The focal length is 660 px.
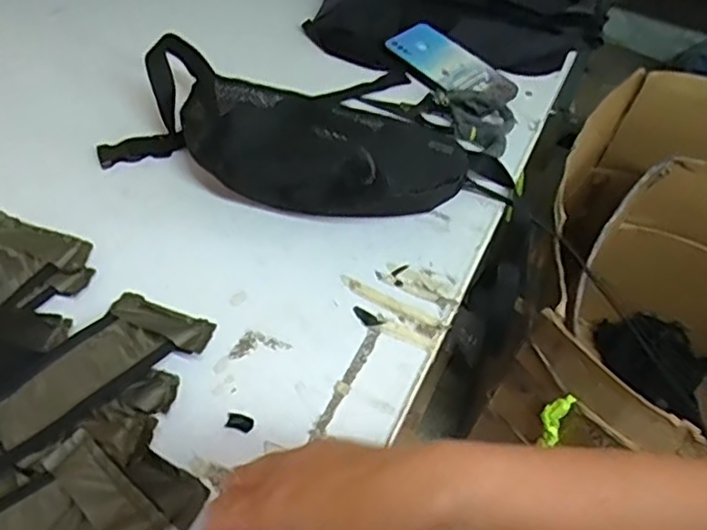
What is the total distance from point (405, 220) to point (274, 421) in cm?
24.5

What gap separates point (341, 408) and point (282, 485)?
0.151 m

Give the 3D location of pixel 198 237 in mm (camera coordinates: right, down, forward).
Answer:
(-144, -26, 613)

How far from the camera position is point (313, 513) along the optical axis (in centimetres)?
35.9

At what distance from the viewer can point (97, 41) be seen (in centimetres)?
78.2

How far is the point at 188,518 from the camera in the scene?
0.456m

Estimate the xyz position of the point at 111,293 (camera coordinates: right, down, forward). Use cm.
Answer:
(-20.9, 2.5, 57.0)

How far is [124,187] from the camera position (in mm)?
648

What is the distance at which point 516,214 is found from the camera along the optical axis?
67.4 cm

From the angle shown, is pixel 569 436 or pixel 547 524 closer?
pixel 547 524

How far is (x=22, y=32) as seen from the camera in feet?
2.546

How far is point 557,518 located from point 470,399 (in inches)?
35.98

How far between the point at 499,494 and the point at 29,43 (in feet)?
2.374

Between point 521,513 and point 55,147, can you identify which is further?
point 55,147

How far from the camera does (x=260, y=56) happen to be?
813 millimetres

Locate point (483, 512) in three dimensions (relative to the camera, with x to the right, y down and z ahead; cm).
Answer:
(6.9, 13.1, 34.9)

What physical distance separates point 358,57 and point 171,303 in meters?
0.391

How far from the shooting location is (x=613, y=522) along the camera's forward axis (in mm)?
354

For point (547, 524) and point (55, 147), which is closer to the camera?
point (547, 524)

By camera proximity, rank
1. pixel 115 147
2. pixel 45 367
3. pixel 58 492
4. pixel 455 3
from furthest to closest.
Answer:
pixel 455 3 > pixel 115 147 > pixel 45 367 > pixel 58 492

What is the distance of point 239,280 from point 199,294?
1.42 inches

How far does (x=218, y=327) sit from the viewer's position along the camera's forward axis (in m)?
0.564

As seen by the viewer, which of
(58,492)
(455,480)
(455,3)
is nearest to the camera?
(455,480)
